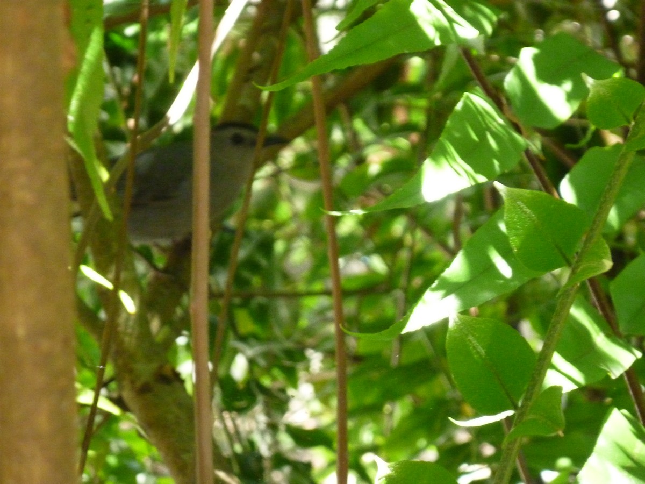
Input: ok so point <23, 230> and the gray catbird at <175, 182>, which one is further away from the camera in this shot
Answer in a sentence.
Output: I think the gray catbird at <175, 182>.
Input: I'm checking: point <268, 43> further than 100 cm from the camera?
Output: no
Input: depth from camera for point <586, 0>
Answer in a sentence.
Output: It's 55.7 cm away.
